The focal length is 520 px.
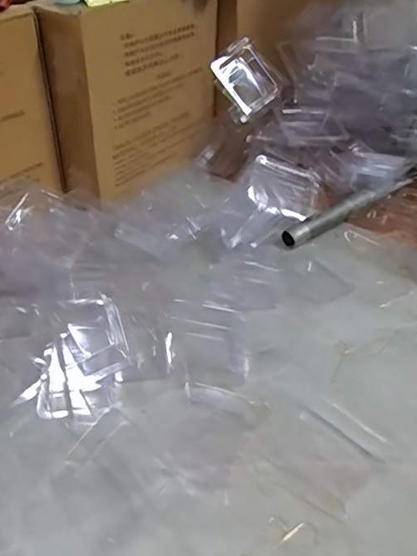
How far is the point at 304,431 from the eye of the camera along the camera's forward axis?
0.455 meters

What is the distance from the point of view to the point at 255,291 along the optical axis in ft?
1.944

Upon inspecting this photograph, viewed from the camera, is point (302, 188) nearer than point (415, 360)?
No

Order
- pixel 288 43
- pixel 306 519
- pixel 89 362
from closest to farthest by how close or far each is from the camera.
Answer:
pixel 306 519
pixel 89 362
pixel 288 43

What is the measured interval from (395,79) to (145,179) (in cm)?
40.8

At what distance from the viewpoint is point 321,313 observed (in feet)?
1.899

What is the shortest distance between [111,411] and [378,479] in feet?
0.704

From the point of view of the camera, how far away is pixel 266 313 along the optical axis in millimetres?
571

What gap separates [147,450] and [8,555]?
0.400 feet

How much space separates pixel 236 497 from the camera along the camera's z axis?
407 mm

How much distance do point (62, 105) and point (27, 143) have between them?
6.9 centimetres

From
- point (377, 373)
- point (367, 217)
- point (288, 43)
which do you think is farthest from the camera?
point (288, 43)

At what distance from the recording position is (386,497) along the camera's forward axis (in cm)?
41.4

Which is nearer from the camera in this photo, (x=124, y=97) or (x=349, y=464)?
(x=349, y=464)

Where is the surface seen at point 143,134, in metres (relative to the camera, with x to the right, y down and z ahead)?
(-0.095, -0.211, 0.741)

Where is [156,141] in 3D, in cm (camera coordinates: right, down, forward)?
(-7.9, -20.9, 77.2)

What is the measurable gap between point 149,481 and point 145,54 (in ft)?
1.725

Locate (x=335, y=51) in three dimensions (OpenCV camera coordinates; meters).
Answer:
(0.184, -0.332, 0.753)

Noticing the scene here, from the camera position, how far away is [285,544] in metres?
0.383

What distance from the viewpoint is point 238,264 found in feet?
2.018

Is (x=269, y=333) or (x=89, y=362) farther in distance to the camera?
(x=269, y=333)

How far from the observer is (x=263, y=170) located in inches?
27.46

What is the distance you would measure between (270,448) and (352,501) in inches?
2.63
